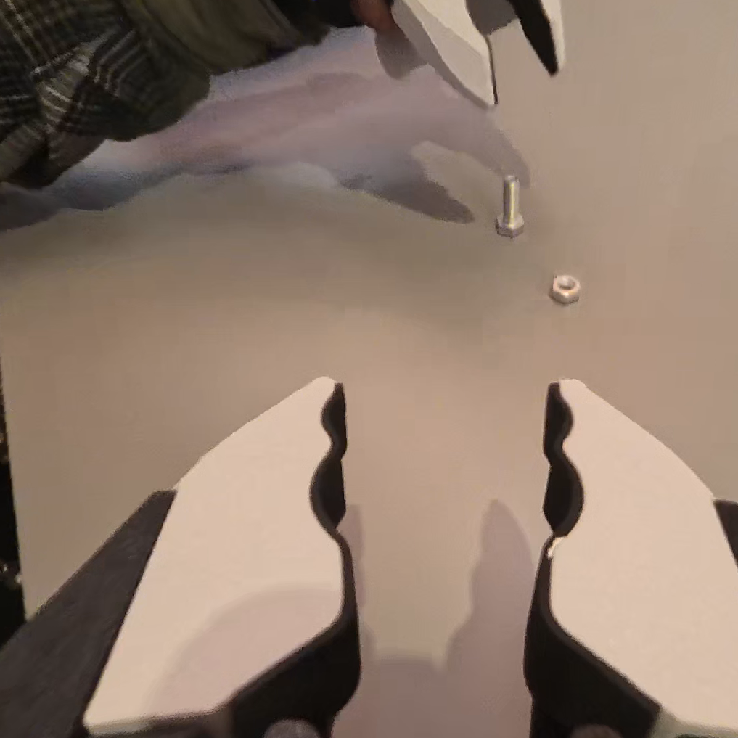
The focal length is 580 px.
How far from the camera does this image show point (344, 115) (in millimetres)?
422

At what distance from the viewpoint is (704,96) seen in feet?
1.184

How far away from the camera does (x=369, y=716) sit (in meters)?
0.190

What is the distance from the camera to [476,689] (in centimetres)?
18.7

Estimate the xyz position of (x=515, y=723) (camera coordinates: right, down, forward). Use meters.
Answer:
(0.049, 0.118, 0.177)

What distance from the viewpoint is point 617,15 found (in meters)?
0.438

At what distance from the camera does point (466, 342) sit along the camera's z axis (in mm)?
280

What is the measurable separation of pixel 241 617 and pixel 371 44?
1.604 ft

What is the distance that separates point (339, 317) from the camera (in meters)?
0.308

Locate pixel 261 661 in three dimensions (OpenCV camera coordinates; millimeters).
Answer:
(-12, 34, 66)

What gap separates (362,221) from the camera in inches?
13.77

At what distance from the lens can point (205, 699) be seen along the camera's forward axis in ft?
0.204

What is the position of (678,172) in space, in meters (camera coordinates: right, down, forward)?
(0.177, -0.110, 0.323)
